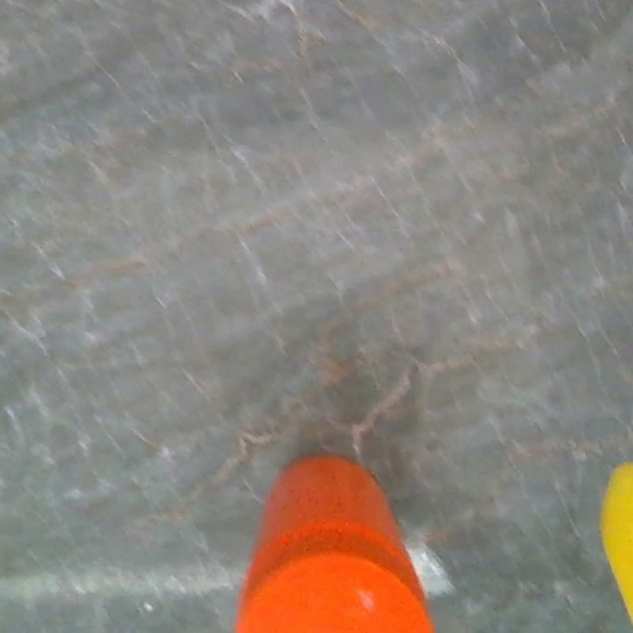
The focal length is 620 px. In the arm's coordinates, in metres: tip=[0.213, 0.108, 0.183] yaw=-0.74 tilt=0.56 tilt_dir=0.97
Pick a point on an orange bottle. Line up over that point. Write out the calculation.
Orange bottle: at (333, 568)
Going straight down, the gripper lands at: (328, 385)
Gap right in the picture: about 0.004 m
Gap up in the picture: about -0.034 m
Picture right, in the arm's axes = (cos(yaw), sin(yaw)) = (cos(-0.74), sin(-0.74)) = (0.738, -0.674)
Picture up, in the arm's axes = (-sin(yaw), cos(yaw)) = (0.674, 0.738)
Move = gap right * picture right + gap up * picture up = 0.004 * (0.738, -0.674) + (-0.034) * (0.674, 0.738) = (-0.020, -0.028) m
Target = tip + move = (0.213, 0.108) + (-0.020, -0.028) = (0.193, 0.080) m
Distance to move = sqrt((-0.020)^2 + (-0.028)^2) = 0.034 m
Lined up before the move (within 0.02 m)? 0.034 >= 0.02, so no
